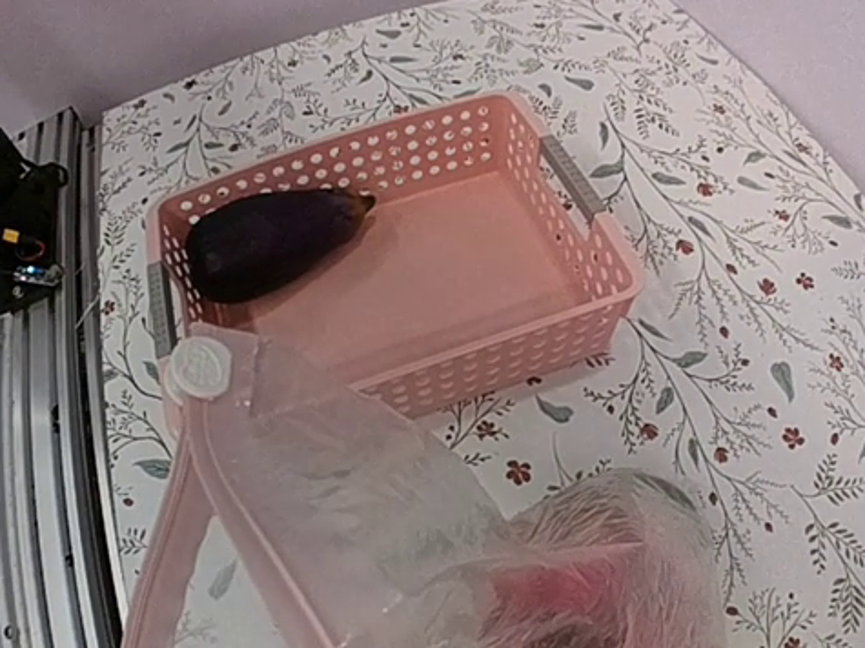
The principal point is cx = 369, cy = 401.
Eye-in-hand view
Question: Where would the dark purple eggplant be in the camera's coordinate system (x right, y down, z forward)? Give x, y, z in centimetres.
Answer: (-7.4, -11.1, 42.0)

